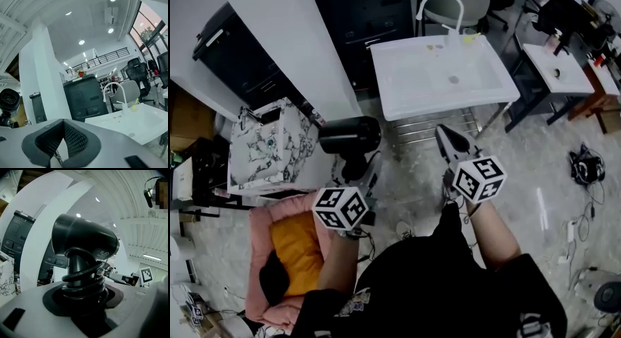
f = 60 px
Order the spot at pixel (84, 103) and the spot at pixel (93, 32) by distance to the camera: which is closest?
the spot at pixel (84, 103)
Between the spot at pixel (26, 70) and the spot at pixel (27, 113), how far is it?
102.5 centimeters
What's the straight distance from the spot at pixel (24, 54) over to the spot at pixel (33, 86)?
100.7 centimeters
Less than 300 centimeters from the camera: is that where the spot at pixel (33, 86) is?
yes
Does the spot at pixel (27, 113) fall at a range of less than 60 centimeters from the camera?
no
At what distance from the camera does the spot at pixel (27, 102) appear?
102.8 centimeters
